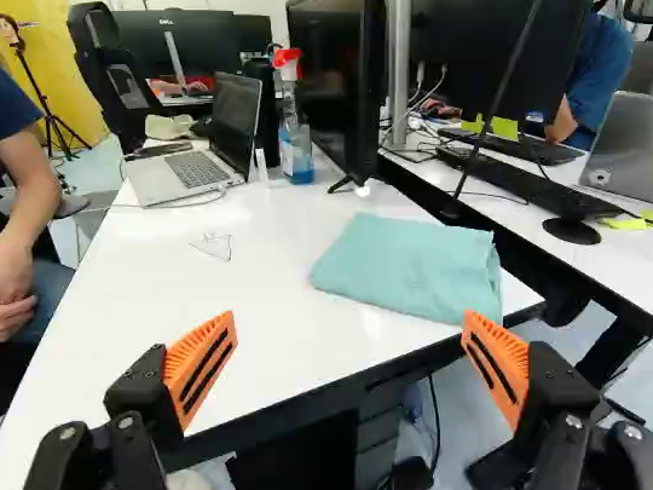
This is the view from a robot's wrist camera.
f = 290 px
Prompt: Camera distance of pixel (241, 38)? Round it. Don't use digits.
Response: two hundred seventy-four centimetres

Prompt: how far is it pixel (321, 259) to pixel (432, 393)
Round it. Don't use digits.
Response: eighty-eight centimetres

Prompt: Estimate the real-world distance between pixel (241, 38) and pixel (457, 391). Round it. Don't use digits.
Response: three hundred twenty-three centimetres

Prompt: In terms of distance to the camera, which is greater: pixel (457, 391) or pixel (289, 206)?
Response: pixel (457, 391)

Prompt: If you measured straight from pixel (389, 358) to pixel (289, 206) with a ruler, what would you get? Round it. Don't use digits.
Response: thirty-nine centimetres

